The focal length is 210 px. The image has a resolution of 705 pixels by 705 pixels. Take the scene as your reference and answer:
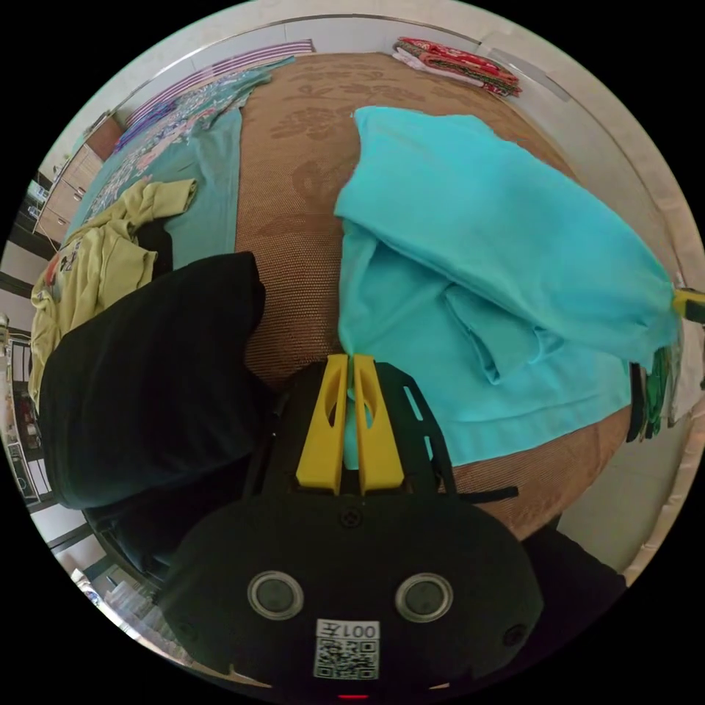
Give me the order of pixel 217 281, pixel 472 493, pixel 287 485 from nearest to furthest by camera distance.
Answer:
pixel 287 485, pixel 217 281, pixel 472 493

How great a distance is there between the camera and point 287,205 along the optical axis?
190 millimetres

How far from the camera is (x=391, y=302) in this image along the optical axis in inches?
7.04

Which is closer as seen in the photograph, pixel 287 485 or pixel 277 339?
pixel 287 485

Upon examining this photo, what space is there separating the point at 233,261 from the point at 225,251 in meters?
0.104

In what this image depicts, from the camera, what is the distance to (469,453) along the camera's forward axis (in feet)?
0.555

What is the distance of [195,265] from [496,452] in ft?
1.000

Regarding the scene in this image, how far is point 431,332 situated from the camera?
185mm

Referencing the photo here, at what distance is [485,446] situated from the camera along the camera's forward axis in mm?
171

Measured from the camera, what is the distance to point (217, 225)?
0.183m

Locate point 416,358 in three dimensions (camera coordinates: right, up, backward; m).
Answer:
(0.054, 0.002, -0.182)

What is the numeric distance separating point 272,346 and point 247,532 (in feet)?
0.499

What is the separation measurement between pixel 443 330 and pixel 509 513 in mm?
231

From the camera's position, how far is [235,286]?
0.112m

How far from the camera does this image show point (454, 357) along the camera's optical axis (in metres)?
0.184

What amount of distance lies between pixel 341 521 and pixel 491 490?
0.701 ft

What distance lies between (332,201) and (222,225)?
0.134 meters

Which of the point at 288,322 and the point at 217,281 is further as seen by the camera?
the point at 288,322

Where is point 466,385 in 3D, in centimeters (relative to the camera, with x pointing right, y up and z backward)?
(10.6, -2.4, -18.1)

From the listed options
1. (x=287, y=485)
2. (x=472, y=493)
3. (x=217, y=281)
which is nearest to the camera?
(x=287, y=485)

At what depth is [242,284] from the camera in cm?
11.5

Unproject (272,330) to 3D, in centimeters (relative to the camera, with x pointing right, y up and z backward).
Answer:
(-7.4, 2.7, -17.4)
